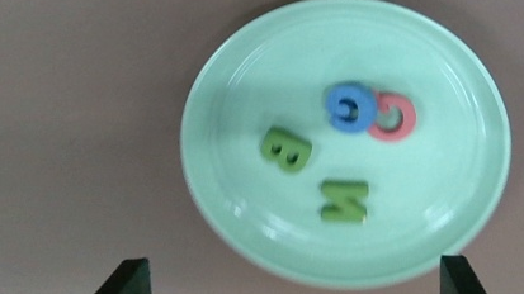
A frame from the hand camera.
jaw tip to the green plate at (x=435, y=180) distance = 17.8cm.
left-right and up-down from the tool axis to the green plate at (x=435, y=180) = Right: 8.3cm, down: 2.0cm.
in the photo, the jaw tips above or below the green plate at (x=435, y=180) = Below.
